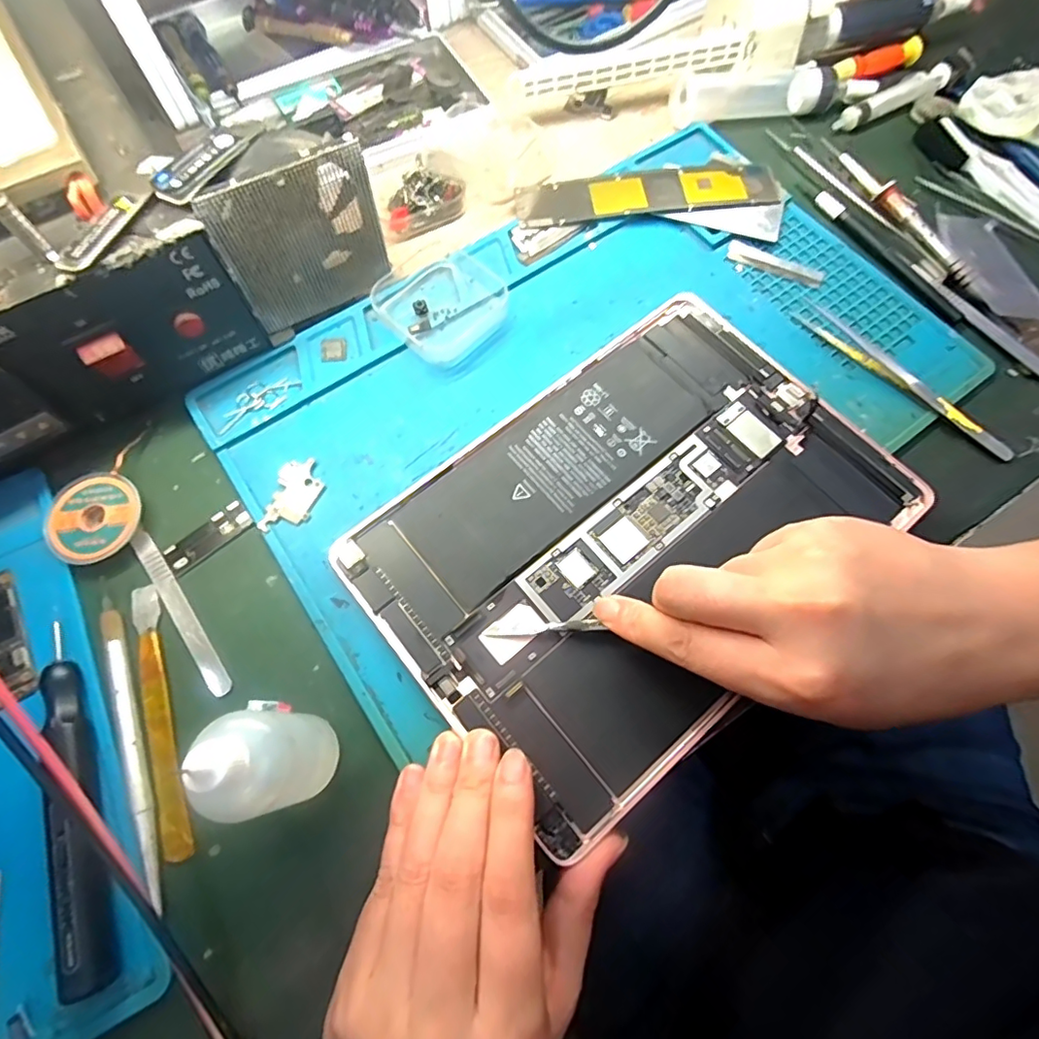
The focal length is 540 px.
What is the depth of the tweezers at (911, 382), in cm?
29.6
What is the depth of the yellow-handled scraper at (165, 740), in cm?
23.8
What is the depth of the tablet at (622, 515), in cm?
26.5
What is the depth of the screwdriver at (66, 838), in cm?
21.8
